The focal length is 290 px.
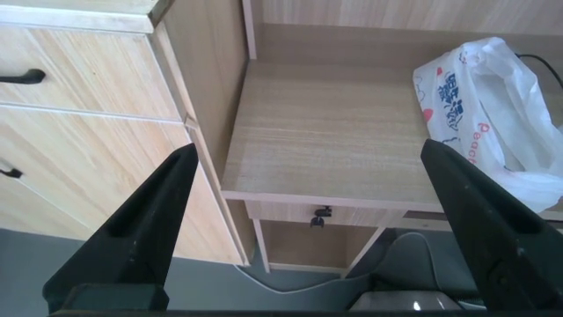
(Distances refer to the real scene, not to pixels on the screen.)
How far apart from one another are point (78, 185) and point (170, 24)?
485mm

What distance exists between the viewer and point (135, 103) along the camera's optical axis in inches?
14.99

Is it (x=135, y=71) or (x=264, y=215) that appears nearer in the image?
(x=135, y=71)

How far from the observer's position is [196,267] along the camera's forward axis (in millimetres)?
1105

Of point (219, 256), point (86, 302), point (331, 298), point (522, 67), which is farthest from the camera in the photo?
point (331, 298)

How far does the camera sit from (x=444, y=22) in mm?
691

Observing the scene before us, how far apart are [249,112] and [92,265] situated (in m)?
0.500

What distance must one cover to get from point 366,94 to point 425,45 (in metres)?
0.240

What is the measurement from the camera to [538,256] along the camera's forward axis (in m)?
0.073

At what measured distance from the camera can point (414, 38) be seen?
0.697 m

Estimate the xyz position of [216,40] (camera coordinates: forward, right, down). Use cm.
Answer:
(46.0, -9.9, -19.8)

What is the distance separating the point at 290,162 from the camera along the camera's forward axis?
49.5cm

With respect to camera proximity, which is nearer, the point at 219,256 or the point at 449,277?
the point at 219,256

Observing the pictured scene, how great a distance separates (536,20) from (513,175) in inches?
21.66

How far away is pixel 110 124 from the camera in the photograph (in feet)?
1.391

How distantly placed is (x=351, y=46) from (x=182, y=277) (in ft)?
3.172

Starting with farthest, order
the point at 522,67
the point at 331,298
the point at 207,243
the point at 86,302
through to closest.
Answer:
the point at 331,298
the point at 207,243
the point at 522,67
the point at 86,302

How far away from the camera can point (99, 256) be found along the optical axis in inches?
2.95

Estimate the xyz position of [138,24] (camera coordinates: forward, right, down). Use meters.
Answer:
(0.280, -0.136, -0.137)

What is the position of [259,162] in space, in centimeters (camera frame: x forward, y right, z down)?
(49.4, -3.3, -0.4)

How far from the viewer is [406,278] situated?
41.92 inches

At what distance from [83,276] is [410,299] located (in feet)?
3.848

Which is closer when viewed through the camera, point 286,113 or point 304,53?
point 286,113
